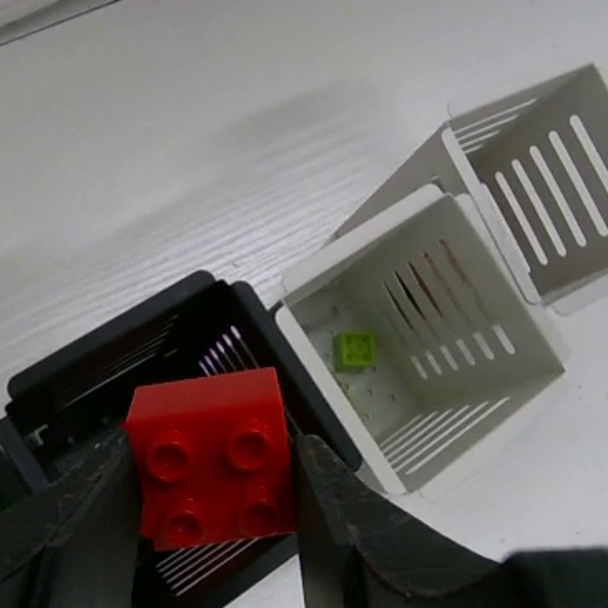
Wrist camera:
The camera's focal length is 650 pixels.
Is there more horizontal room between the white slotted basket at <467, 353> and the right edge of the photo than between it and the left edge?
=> no
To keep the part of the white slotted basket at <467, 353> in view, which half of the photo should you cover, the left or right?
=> left
